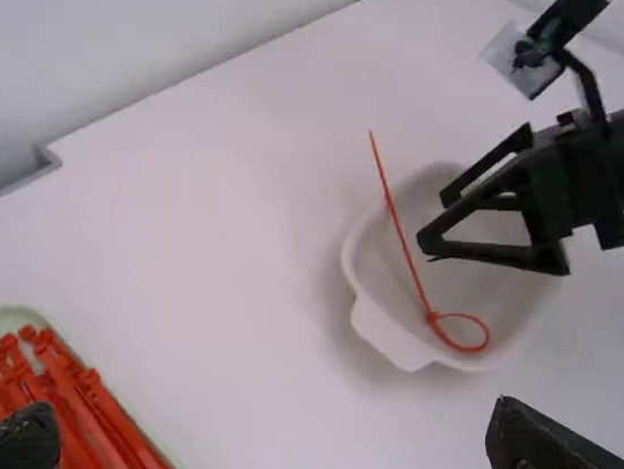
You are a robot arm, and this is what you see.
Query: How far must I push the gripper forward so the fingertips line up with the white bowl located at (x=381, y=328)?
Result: approximately 0.174 metres
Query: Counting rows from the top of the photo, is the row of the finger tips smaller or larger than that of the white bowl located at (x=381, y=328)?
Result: larger
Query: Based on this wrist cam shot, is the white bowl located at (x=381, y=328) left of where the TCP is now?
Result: no
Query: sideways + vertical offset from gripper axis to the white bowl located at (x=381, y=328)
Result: 0.072 metres right and 0.095 metres down
